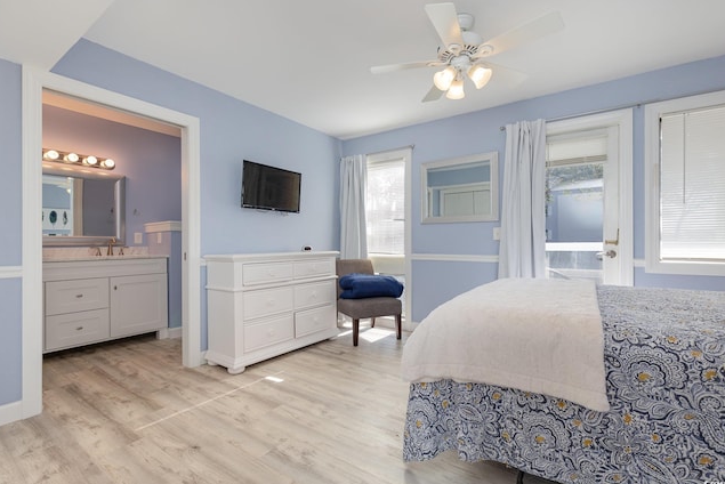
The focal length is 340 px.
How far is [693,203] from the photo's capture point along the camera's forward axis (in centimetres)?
277

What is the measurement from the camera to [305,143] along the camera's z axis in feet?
13.7

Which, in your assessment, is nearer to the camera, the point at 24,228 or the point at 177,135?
the point at 24,228

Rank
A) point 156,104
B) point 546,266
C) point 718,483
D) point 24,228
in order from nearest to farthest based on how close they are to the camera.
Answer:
point 718,483, point 24,228, point 156,104, point 546,266

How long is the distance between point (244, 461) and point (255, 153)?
2.78 m

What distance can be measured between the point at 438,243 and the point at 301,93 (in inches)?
84.8

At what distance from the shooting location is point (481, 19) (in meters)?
2.14

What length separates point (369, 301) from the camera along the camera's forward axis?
3.58 meters

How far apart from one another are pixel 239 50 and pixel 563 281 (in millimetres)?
2840

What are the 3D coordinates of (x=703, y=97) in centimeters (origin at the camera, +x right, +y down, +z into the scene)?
(265, -112, 268)

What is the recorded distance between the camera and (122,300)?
11.7 feet

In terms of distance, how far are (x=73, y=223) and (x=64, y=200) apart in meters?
0.25

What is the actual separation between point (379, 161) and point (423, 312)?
1.99m

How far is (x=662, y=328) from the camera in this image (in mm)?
1259

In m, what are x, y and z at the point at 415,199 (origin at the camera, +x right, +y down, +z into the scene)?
(0.64, -0.52, 4.17)

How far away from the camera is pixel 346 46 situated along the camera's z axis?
2463 mm

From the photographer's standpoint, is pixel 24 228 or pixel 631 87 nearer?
pixel 24 228

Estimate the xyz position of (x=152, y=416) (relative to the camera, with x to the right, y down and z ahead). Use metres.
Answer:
(-1.29, 1.07, 2.11)

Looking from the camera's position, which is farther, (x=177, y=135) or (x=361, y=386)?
(x=177, y=135)

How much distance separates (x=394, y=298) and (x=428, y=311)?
543 millimetres

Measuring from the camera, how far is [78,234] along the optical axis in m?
3.73

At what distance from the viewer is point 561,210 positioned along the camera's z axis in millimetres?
3337

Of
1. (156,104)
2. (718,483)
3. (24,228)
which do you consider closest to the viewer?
(718,483)
